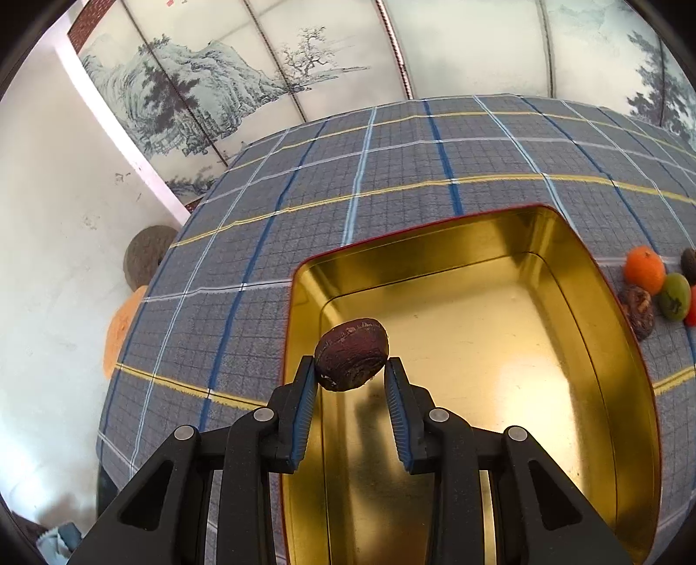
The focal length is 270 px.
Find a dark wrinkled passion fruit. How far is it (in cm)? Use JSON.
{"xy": [351, 354], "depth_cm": 10.4}
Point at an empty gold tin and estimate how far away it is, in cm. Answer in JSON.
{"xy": [579, 278], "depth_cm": 11.4}
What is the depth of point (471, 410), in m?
0.127
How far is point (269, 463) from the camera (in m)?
0.063
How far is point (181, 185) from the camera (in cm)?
126.2
